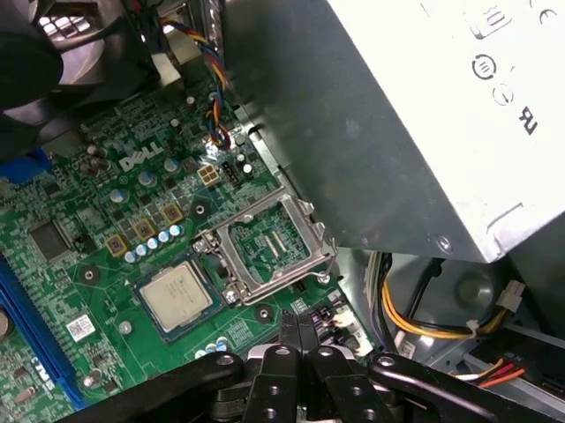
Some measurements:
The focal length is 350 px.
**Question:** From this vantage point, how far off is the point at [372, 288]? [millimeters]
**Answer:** That's 216 mm.

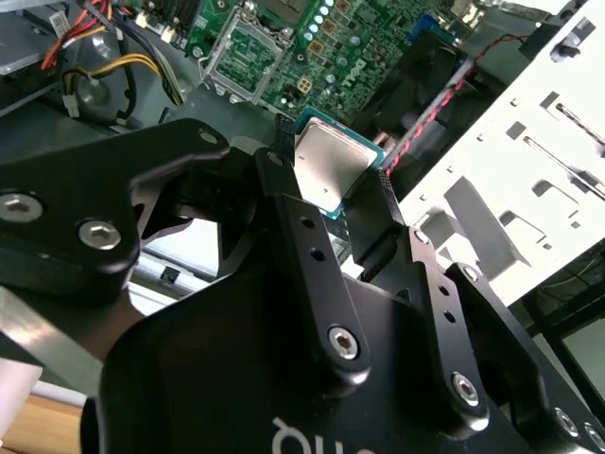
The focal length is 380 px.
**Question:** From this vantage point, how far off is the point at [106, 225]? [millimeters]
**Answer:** That's 68 mm.

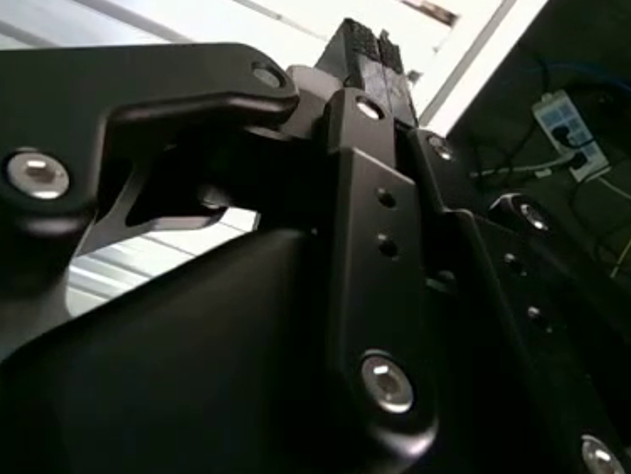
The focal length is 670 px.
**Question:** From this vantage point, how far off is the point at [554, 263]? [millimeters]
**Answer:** That's 118 mm.

